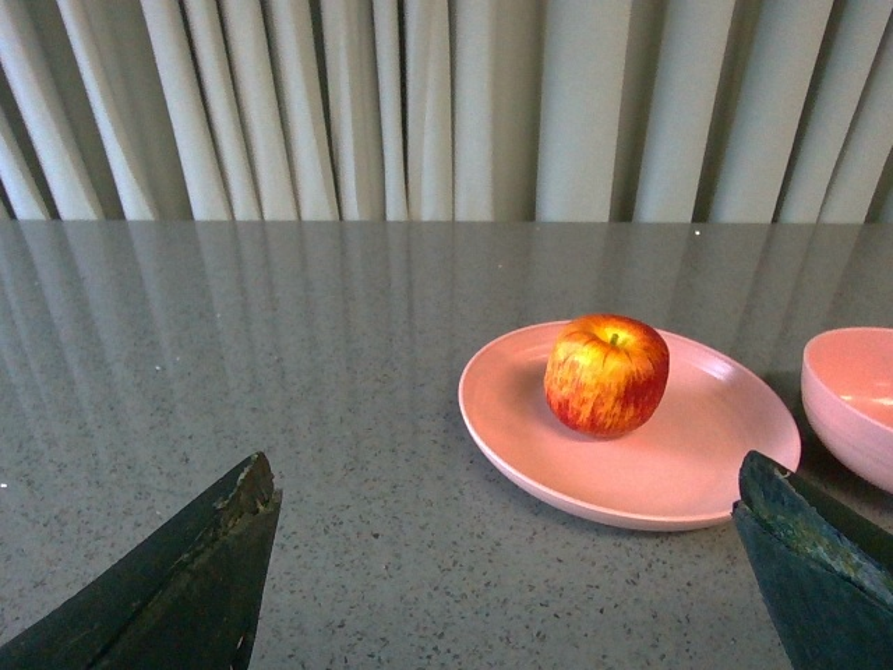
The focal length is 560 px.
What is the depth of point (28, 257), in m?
0.600
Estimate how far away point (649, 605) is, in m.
0.244
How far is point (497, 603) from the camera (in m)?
0.243
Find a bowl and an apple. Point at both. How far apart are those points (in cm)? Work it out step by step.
Bowl: pixel (847, 362), depth ≈ 35.8 cm
Apple: pixel (609, 359), depth ≈ 30.2 cm
Difference across the image ≈ 17.2 cm
Depth difference = 35.8 - 30.2 = 5.6 cm
Total distance = √(difference across the image² + depth difference²) = √(17.2² + 5.6²) = 18.1 cm
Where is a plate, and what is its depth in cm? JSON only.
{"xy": [667, 475], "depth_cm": 31.2}
